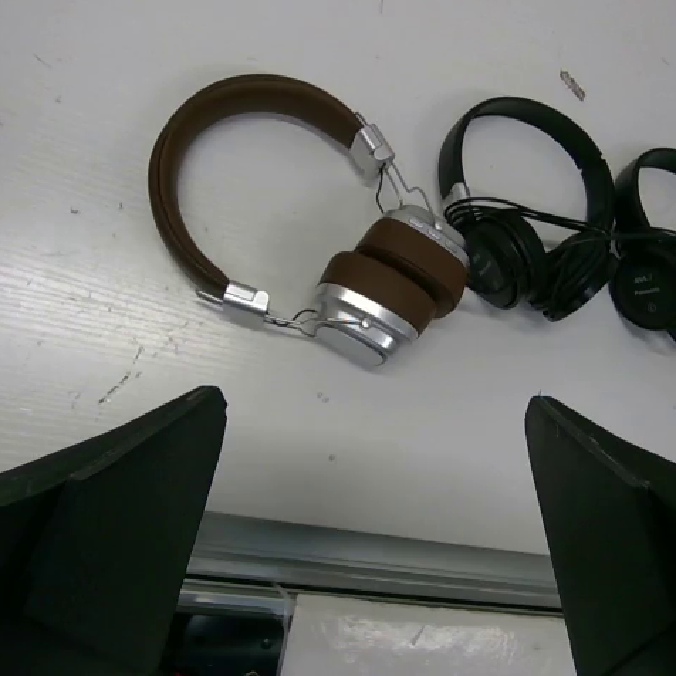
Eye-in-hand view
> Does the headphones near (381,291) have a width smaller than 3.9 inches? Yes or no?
no
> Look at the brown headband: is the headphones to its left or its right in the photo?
right
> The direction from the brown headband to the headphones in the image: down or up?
down
